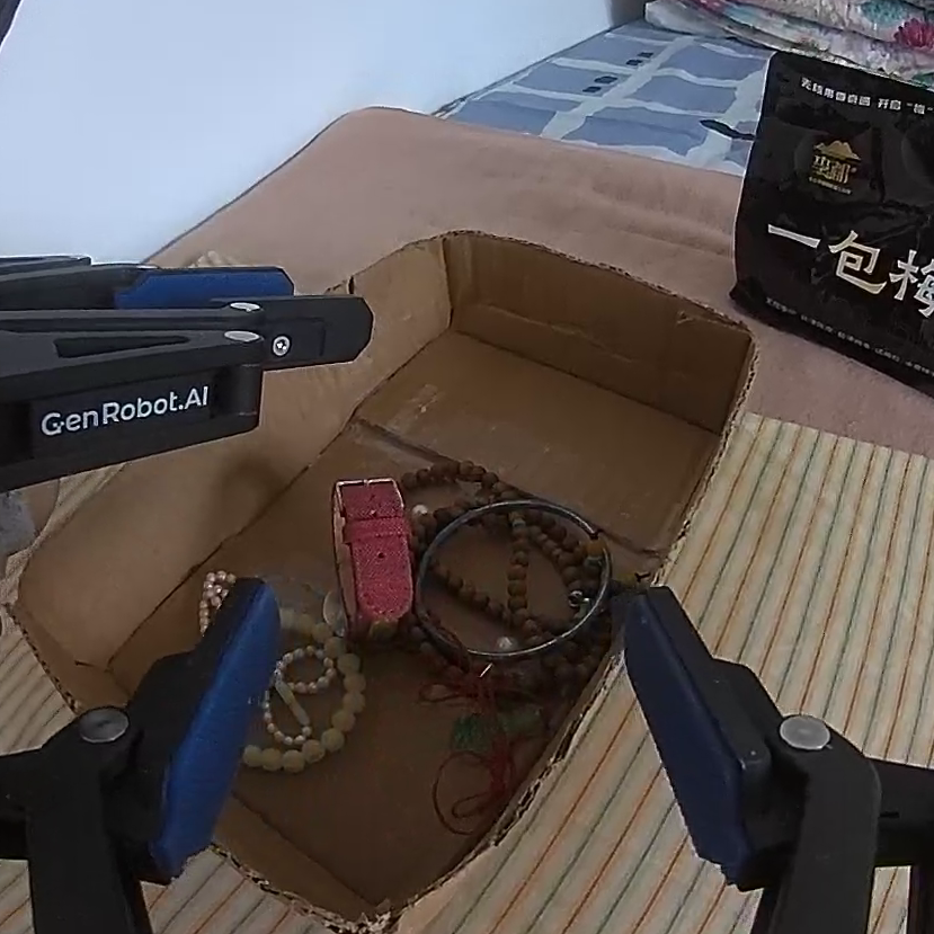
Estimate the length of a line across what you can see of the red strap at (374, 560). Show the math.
Actual size ≈ 4.9 cm
Edges: (364, 478), (384, 628)
Size in pixels = √((384 - 364)² + (628 - 478)²) = 151 px
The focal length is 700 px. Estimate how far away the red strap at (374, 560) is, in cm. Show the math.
Depth = focal length · actual size / size in pixels = 700 · 4.9 / 151 = 22.7 cm
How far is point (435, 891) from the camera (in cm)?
12.7
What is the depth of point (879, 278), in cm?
30.8
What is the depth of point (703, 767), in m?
0.077
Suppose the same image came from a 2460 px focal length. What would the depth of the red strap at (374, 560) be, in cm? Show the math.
Depth = focal length · actual size / size in pixels = 2460 · 4.9 / 151 = 79.8 cm
